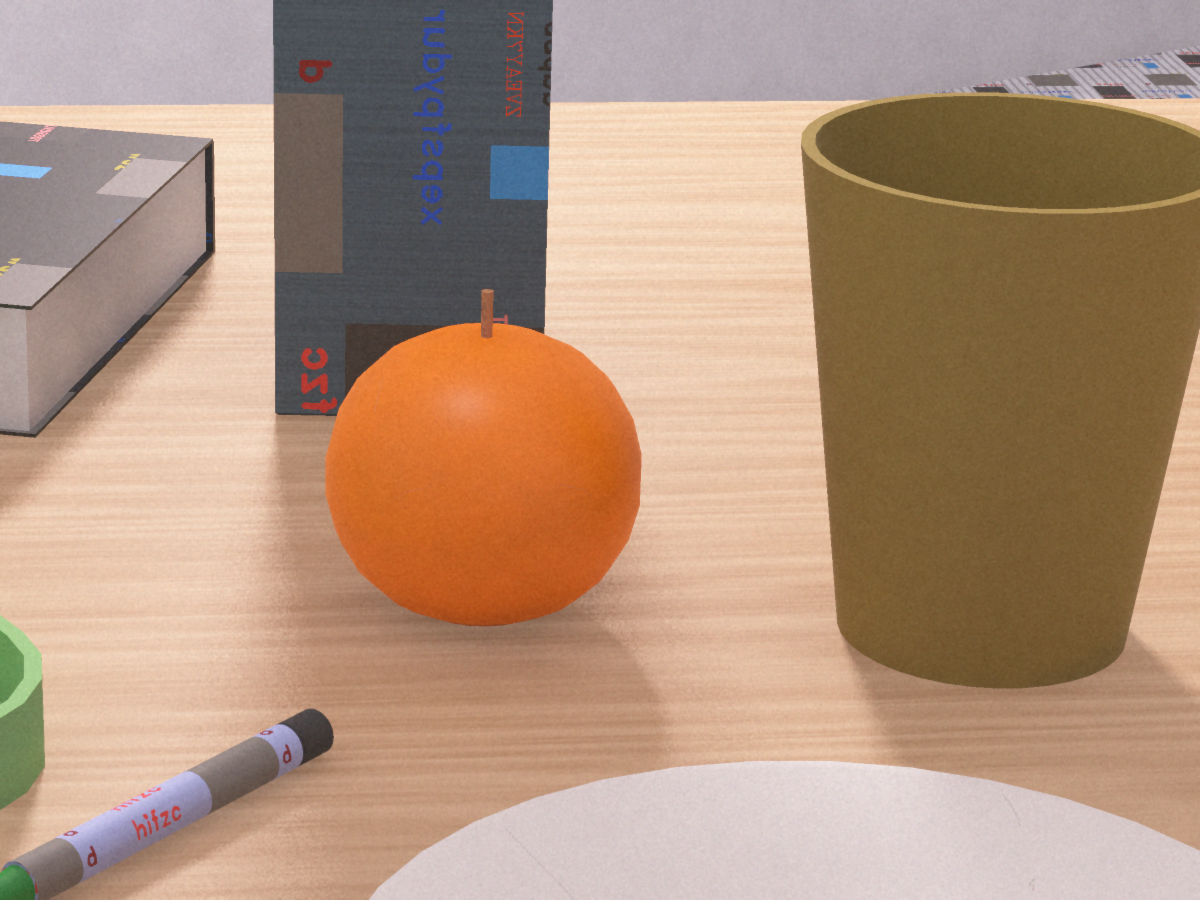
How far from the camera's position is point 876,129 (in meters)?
0.729

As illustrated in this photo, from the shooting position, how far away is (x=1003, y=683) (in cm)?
70.7

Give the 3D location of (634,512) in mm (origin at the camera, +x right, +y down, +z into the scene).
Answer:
(7, 13, 720)

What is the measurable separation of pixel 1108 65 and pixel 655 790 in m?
4.063

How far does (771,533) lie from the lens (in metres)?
0.783

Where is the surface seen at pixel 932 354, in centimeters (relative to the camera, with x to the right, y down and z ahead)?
(6.7, -1.9, 67.5)

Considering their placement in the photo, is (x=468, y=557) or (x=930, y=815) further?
(x=468, y=557)

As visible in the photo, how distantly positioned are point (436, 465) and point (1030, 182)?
15.0 centimetres

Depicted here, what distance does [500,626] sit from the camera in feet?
2.392

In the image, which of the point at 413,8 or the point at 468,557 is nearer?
the point at 468,557

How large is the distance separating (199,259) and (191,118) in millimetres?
152

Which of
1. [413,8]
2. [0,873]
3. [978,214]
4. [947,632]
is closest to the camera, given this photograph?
[0,873]

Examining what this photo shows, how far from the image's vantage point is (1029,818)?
614 millimetres

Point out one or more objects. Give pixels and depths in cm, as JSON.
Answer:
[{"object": "cup", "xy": [998, 371], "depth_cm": 67.2}]

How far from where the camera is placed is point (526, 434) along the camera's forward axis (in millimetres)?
695

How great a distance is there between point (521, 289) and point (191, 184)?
0.150 meters

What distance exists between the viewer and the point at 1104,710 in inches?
27.51

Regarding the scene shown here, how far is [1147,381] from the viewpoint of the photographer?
2.241ft
